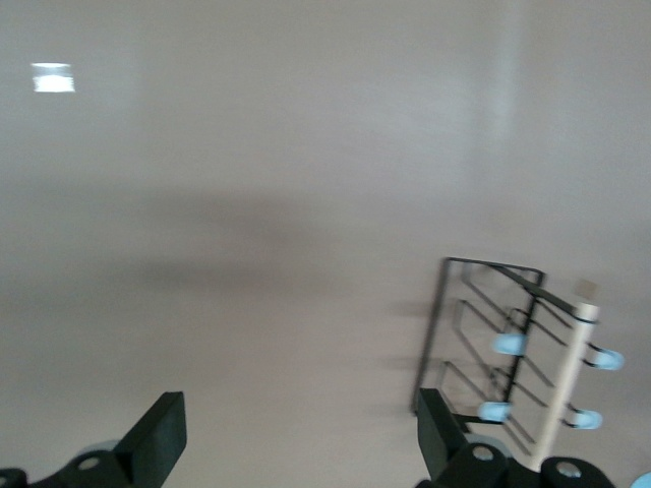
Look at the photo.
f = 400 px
Estimate the depth separation of the spot at pixel (87, 323) relative to the spot at pixel (53, 51).
=> 7.7 cm
How far does the spot at pixel (525, 175) lie from the point of view of this shot?
=> 48.1 cm
Find the distance between the spot at pixel (290, 149) and the spot at pixel (422, 436).
=> 38.0 cm
